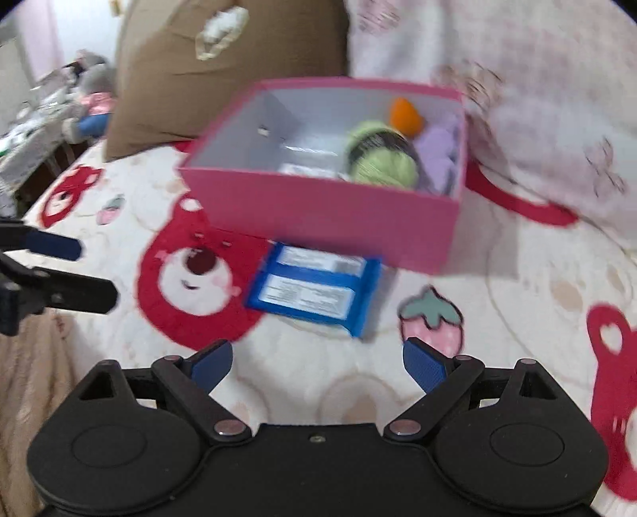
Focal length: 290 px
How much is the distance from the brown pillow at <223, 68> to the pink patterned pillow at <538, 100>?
19.2 inches
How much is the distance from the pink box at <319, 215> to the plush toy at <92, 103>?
48.1 inches
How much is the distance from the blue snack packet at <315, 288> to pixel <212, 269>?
5.2 inches
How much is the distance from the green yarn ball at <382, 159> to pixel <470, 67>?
7.7 inches
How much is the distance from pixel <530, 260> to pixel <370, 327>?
7.6 inches
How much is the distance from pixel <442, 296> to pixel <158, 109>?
24.4 inches
